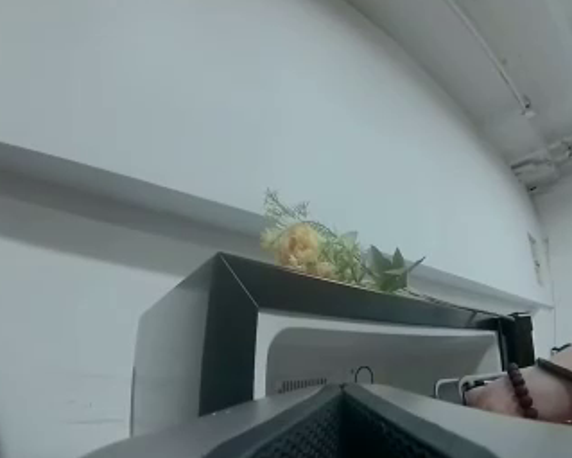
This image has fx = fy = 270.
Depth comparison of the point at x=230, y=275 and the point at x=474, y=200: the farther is the point at x=474, y=200.
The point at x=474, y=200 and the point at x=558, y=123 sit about 5.4ft from each other.
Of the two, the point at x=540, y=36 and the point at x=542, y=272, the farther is the point at x=542, y=272.
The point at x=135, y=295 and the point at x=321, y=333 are 2.0ft apart.
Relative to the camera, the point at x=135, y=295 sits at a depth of 2.0ft.
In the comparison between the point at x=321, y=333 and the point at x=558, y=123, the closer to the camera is the point at x=321, y=333.
